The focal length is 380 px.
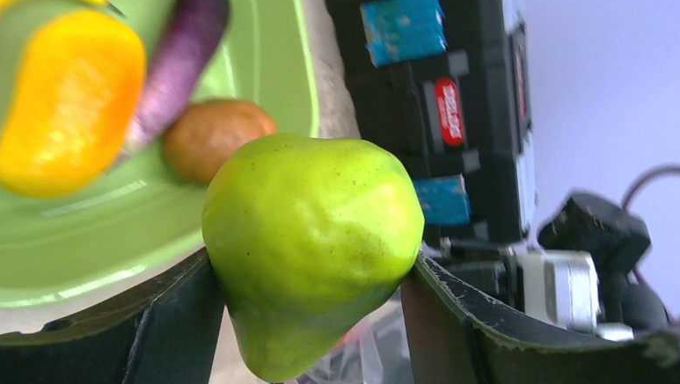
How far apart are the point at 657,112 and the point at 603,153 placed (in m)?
0.09

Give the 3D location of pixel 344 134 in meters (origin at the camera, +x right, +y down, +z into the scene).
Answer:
(0.006, -0.078, 0.521)

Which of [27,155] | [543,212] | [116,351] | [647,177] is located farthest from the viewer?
[543,212]

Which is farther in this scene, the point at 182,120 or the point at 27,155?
the point at 182,120

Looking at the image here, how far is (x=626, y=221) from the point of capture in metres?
0.32

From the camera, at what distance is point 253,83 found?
349 millimetres

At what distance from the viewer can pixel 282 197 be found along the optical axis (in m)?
0.10

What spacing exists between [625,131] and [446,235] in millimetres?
376

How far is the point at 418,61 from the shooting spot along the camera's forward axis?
1.410 ft

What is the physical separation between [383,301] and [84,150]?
18.4 cm

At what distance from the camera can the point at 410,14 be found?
0.41 metres

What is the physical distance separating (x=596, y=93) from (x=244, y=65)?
602 millimetres

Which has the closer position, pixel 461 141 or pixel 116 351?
pixel 116 351

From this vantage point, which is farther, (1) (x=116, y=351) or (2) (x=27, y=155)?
(2) (x=27, y=155)

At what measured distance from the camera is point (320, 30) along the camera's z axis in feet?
1.55

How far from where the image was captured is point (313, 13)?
0.46 m

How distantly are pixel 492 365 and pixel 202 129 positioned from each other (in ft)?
0.84

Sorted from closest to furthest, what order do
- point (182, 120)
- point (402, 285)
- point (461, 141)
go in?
1. point (402, 285)
2. point (182, 120)
3. point (461, 141)

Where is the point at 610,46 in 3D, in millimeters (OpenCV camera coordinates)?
(449, -243, 628)

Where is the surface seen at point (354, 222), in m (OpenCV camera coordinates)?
(0.004, 0.008, 0.105)

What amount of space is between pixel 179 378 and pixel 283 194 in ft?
0.18

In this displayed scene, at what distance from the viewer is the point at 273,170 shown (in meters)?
0.11

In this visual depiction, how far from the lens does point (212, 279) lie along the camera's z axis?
121mm
